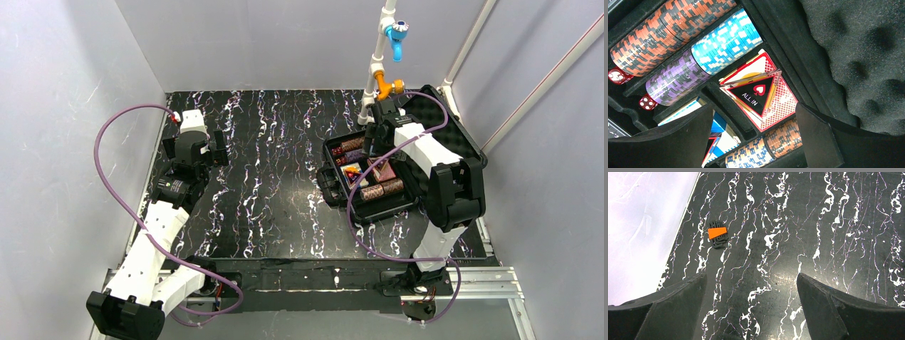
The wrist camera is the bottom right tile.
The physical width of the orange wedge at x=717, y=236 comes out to 51 millimetres.
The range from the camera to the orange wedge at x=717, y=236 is 405 millimetres.
